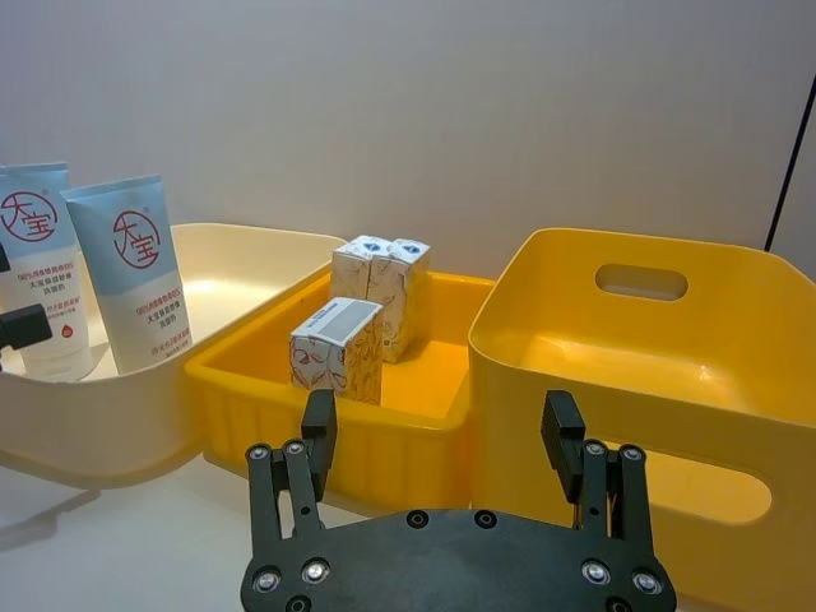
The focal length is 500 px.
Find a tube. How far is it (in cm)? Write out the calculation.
Location: (120, 217)
Endpoints: (93, 282), (175, 256)
Apparent size = √((175 − 93)² + (282 − 256)²) = 86 px
Physical size ≈ 5.7 cm
Depth = focal length × physical size ÷ apparent size = 500 × 5.7 ÷ 86 = 33.1 cm
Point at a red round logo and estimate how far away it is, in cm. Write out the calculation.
Location: (137, 241)
Endpoints: (137, 212), (137, 268)
Apparent size = 268 − 212 = 56 px
Physical size ≈ 3.7 cm
Depth = focal length × physical size ÷ apparent size = 500 × 3.7 ÷ 56 = 33.0 cm
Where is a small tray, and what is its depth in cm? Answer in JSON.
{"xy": [400, 458], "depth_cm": 27.4}
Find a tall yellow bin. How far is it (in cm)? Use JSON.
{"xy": [678, 341], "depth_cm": 47.2}
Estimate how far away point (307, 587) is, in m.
0.106
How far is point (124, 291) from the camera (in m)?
0.311
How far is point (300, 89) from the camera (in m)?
0.528
